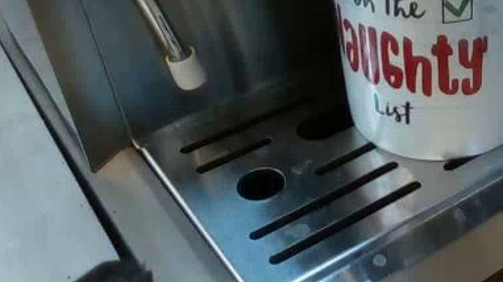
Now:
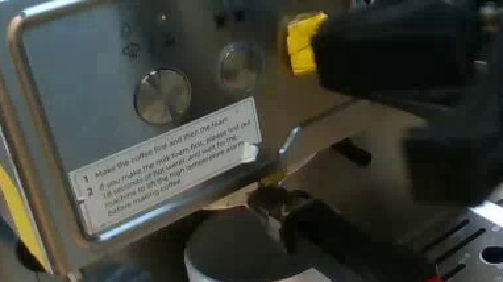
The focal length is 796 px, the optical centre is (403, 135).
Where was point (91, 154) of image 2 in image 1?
out of view
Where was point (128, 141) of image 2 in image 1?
out of view
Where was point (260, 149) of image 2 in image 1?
out of view
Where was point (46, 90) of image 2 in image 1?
out of view
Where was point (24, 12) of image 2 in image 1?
out of view
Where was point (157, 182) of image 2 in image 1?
out of view
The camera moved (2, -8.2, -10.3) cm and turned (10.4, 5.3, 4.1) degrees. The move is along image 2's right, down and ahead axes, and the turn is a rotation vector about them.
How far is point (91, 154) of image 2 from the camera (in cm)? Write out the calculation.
Match in image 1: out of view, so can't triangulate
Depth by eye ≈ 25.7 cm
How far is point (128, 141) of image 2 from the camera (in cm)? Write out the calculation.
Match in image 1: out of view, so can't triangulate
Depth by eye ≈ 26.4 cm
